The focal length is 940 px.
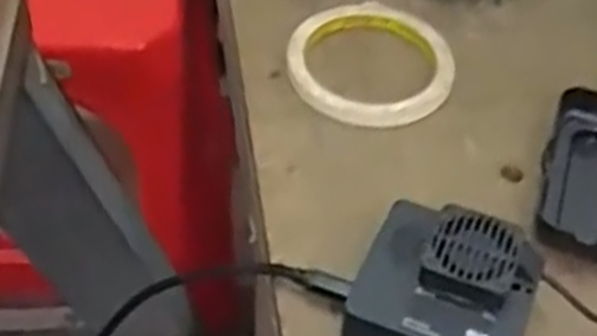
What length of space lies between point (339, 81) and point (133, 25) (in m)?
0.63

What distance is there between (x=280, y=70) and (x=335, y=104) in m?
0.05

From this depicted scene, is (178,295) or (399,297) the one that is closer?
(399,297)

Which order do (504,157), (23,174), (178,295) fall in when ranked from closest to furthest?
(504,157) < (23,174) < (178,295)

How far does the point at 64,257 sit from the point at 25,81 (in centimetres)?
29.0

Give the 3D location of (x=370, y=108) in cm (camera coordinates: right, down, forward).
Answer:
(4.0, -3.3, 52.2)

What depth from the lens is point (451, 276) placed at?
1.346 ft

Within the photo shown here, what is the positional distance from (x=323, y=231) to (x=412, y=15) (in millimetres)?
175

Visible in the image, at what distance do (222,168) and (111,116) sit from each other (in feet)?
0.48

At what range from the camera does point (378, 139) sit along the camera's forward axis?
20.42 inches

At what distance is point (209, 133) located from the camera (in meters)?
1.07

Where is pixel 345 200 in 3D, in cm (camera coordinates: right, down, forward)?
(2.5, 1.7, 50.1)

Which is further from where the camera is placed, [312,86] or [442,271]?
[312,86]

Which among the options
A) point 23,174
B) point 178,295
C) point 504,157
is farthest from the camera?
point 178,295

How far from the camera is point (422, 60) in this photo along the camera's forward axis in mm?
556

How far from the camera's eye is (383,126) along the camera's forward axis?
52.2 centimetres

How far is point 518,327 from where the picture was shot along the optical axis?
413 mm

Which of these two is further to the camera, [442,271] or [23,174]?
[23,174]

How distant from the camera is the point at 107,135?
1.06 meters

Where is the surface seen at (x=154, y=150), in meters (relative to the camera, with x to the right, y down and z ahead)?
(-0.162, -0.020, 1.083)

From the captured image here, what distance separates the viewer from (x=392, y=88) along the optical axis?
543 mm

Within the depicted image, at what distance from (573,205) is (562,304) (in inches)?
2.52

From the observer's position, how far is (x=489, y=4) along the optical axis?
59.7cm
